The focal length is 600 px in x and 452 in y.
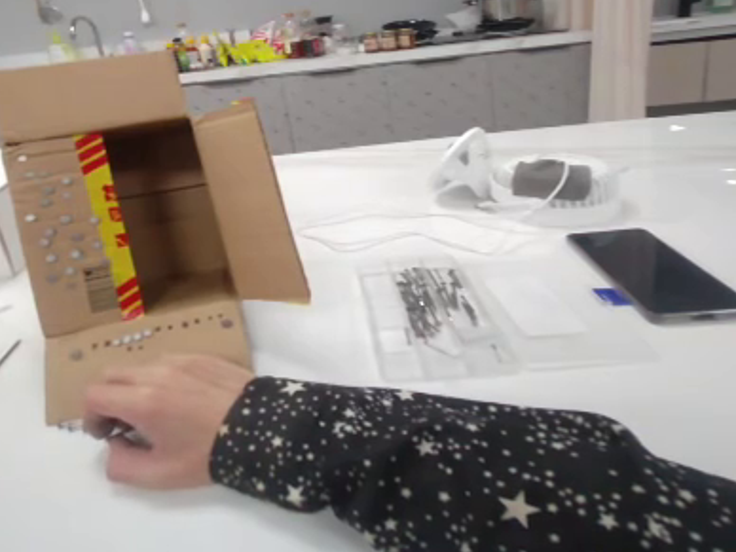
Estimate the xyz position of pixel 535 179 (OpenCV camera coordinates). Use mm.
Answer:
(186, -141, 682)

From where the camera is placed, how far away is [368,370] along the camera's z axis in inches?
19.32

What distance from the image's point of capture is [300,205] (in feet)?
2.657

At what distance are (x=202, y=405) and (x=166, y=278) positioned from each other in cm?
31.6

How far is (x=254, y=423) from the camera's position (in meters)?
0.384

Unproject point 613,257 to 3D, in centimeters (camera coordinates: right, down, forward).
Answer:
(22.6, -2.8, 61.1)

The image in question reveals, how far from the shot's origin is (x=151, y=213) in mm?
634

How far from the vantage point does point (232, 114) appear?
41.5cm

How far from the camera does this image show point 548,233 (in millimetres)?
667

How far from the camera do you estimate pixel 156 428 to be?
0.388m

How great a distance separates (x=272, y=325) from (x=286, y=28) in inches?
85.16

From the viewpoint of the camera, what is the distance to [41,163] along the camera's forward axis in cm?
43.3

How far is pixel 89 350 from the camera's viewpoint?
0.476 m

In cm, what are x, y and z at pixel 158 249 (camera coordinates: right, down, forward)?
(-22.9, -3.3, 65.4)
